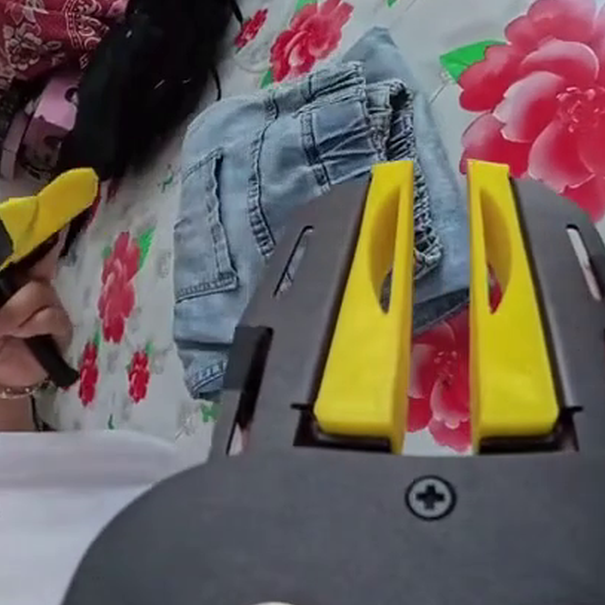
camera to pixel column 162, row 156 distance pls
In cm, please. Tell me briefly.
Roughly 85.1 centimetres.
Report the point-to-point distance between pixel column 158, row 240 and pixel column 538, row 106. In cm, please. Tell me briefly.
My estimate is 68.7 centimetres.
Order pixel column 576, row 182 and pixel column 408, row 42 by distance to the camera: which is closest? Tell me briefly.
Pixel column 576, row 182 is closer to the camera.
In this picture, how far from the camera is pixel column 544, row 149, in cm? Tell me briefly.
28.1 centimetres or so.
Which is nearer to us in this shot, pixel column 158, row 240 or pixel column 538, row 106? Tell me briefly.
Pixel column 538, row 106 is closer to the camera.
